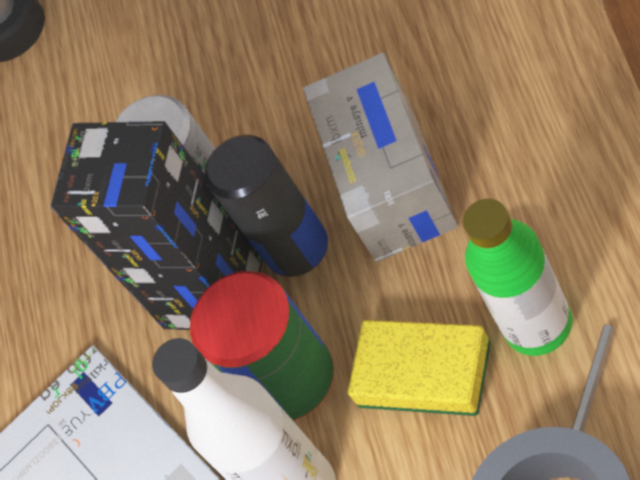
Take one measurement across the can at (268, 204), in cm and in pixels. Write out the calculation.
True size: about 5.2 cm
Endpoints: (237, 225), (296, 186)
Size in pixels = sqrt((296 - 237)^2 + (225 - 186)^2) = 71 px
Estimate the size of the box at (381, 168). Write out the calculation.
True size: about 14.4 cm
Endpoints: (344, 70), (412, 246)
Size in pixels = sqrt((412 - 344)^2 + (246 - 70)^2) = 189 px
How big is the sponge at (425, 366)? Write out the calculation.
True size: about 9.5 cm
Endpoints: (354, 362), (485, 371)
Size in pixels = sqrt((485 - 354)^2 + (371 - 362)^2) = 131 px
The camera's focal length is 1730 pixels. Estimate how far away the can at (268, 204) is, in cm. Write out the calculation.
Distance = focal length * true size / size in pixels = 1730 * 5.2 / 71 = 126.7 cm
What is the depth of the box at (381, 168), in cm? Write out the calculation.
Distance = focal length * true size / size in pixels = 1730 * 14.4 / 189 = 131.8 cm
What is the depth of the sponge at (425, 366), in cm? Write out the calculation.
Distance = focal length * true size / size in pixels = 1730 * 9.5 / 131 = 125.5 cm
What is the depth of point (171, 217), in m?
1.203
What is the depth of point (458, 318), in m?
1.279
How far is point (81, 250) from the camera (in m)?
1.419
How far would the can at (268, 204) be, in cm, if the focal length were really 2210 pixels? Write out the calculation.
Distance = focal length * true size / size in pixels = 2210 * 5.2 / 71 = 161.9 cm
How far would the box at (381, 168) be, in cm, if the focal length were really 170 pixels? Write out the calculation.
Distance = focal length * true size / size in pixels = 170 * 14.4 / 189 = 13.0 cm
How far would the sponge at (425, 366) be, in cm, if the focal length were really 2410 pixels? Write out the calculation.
Distance = focal length * true size / size in pixels = 2410 * 9.5 / 131 = 174.8 cm
